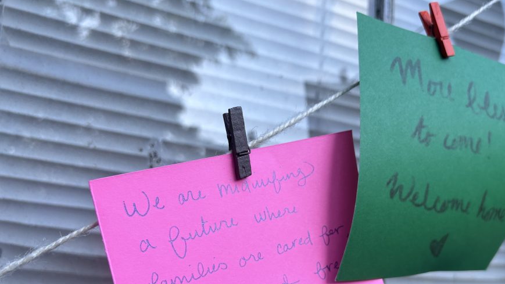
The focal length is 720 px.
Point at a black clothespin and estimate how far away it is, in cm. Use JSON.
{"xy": [238, 142], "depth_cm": 35.7}
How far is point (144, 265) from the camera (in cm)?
33.8
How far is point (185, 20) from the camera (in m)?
0.43
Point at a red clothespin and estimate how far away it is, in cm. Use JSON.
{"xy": [437, 28], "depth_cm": 40.0}
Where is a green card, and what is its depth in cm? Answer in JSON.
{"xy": [434, 157], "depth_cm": 39.4}
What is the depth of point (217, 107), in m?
0.43
